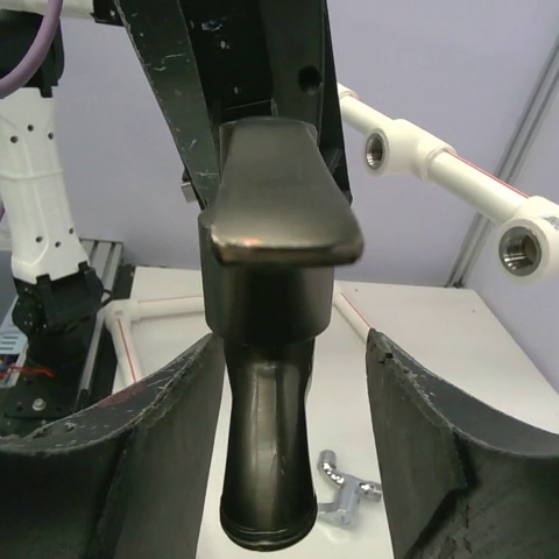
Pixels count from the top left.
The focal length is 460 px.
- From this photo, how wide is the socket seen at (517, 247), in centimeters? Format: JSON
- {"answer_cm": 3}
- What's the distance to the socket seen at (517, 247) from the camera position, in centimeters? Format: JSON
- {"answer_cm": 26}
